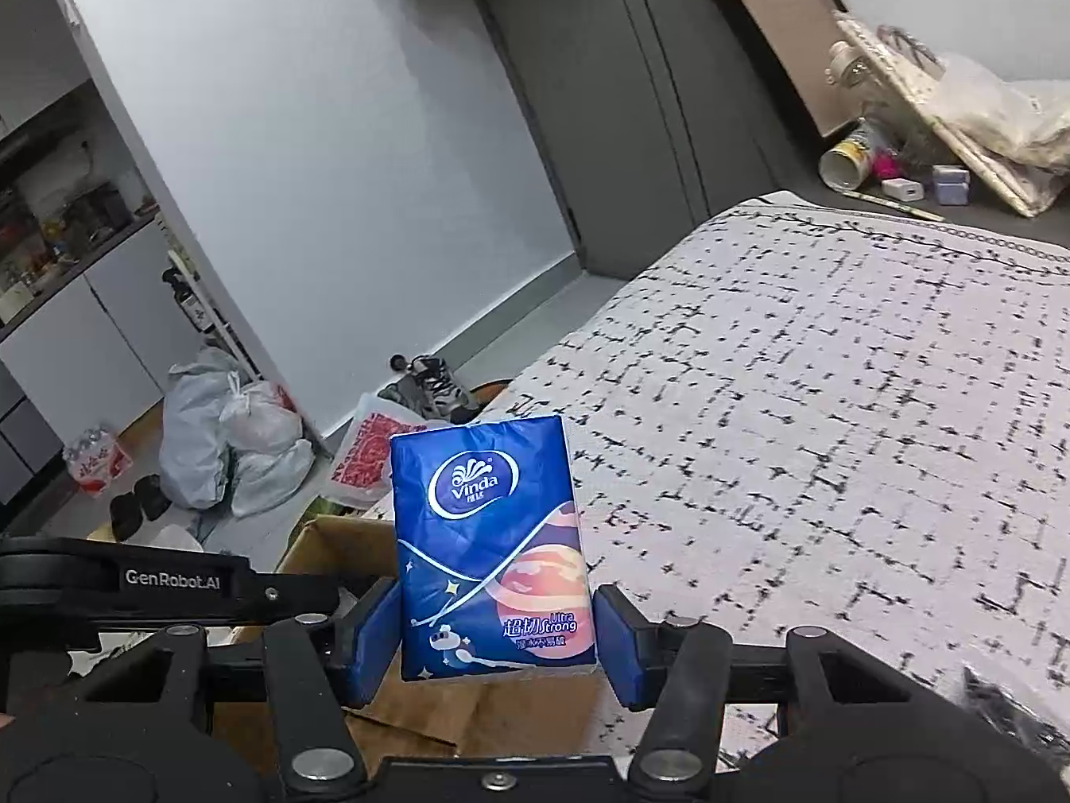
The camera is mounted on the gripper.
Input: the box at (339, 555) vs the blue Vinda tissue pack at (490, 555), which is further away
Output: box
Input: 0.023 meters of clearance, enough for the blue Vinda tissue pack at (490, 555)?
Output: No
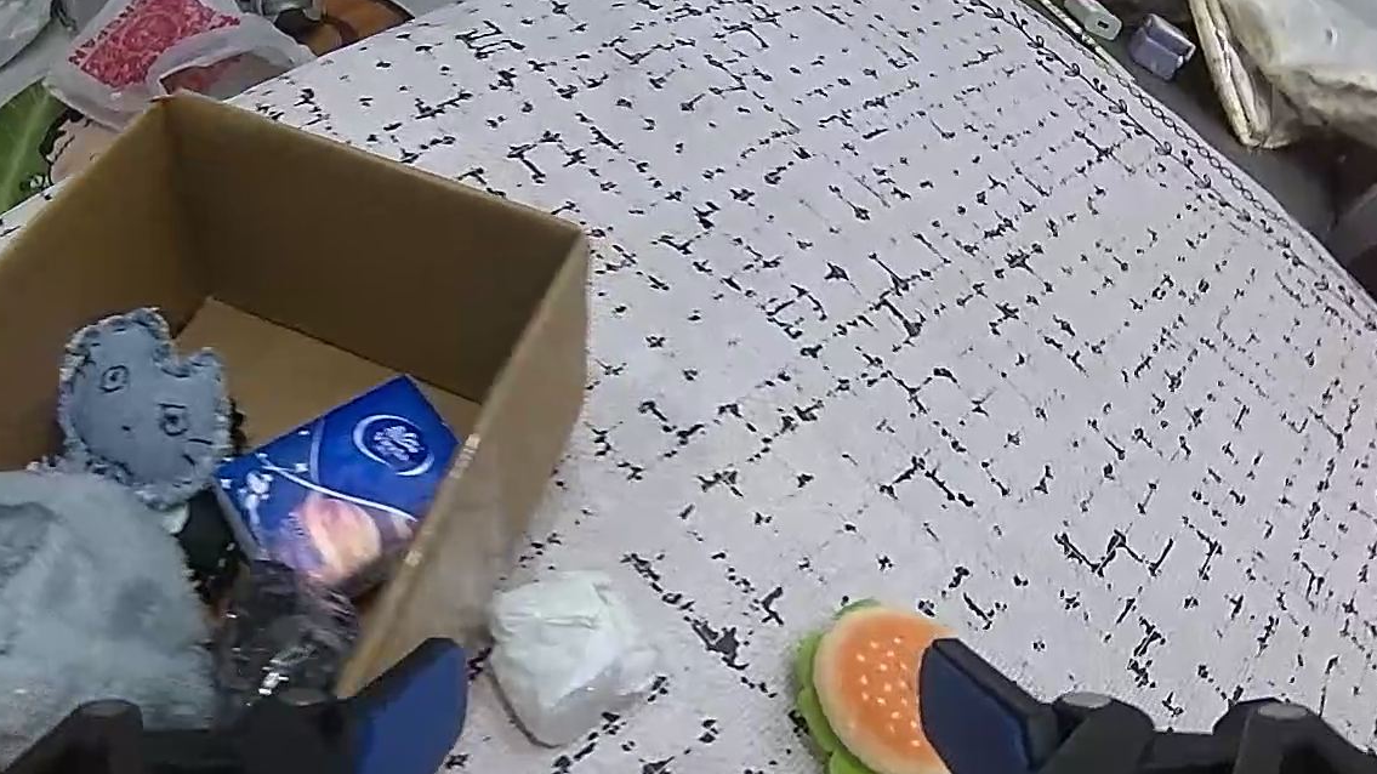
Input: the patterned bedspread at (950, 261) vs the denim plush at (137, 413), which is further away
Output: patterned bedspread
